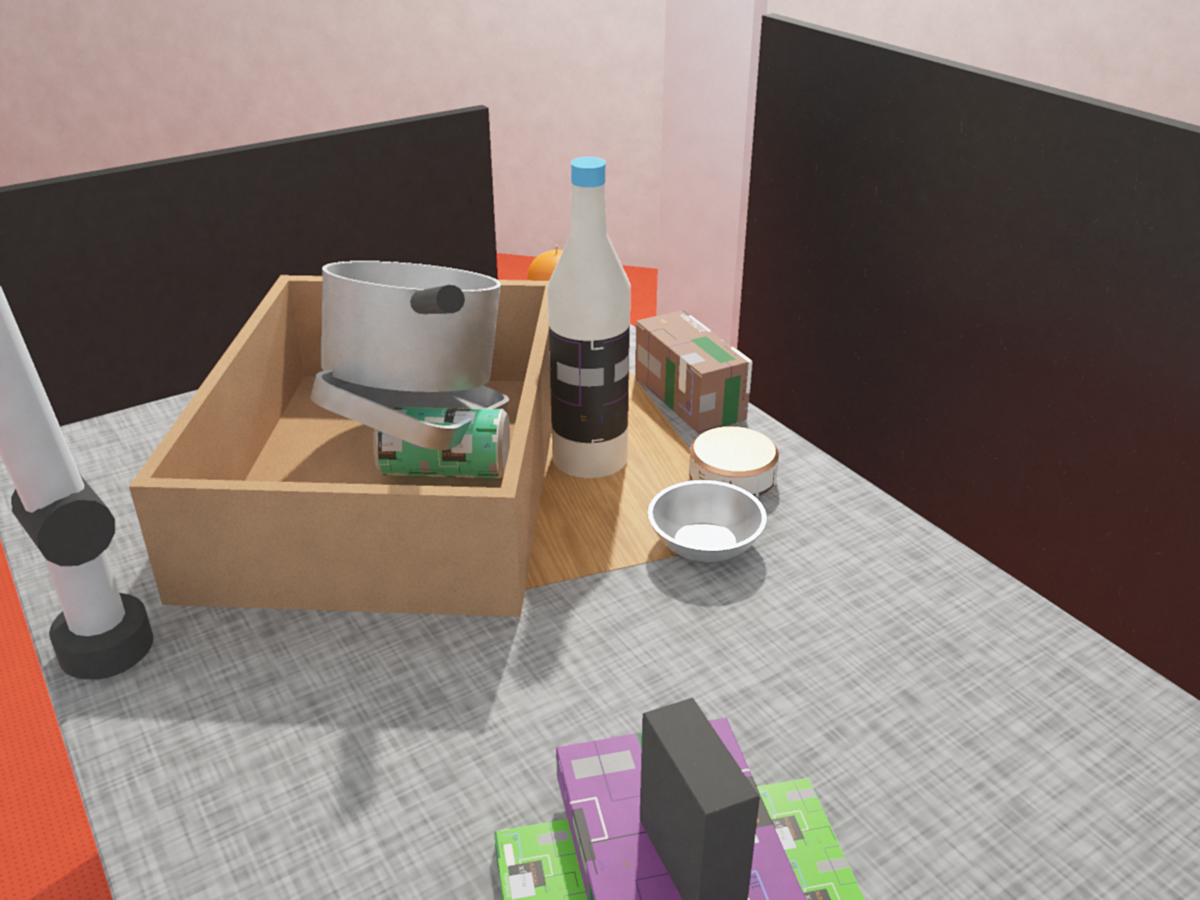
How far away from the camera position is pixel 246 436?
1065mm

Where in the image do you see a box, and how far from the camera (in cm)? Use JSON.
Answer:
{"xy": [692, 371], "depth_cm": 111.9}

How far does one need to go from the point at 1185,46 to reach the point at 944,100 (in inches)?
89.52

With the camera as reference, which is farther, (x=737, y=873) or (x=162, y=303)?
(x=162, y=303)

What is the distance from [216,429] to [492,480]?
10.12 inches

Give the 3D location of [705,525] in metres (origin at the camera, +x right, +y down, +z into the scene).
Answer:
(0.096, 0.069, 1.002)

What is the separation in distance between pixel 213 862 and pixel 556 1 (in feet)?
10.175

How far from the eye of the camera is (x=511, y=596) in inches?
35.10

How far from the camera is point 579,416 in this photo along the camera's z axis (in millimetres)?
1037

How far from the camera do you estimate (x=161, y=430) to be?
3.772 feet

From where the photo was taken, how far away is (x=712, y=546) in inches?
38.40

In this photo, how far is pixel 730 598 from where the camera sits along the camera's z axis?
92.4 cm

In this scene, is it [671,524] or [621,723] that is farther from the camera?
[671,524]

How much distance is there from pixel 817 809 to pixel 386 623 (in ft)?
1.229

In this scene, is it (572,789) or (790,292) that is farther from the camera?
(790,292)

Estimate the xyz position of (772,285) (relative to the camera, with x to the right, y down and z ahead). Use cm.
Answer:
(24.6, -23.5, 157.0)

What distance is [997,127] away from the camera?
3.850ft

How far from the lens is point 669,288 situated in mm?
2708
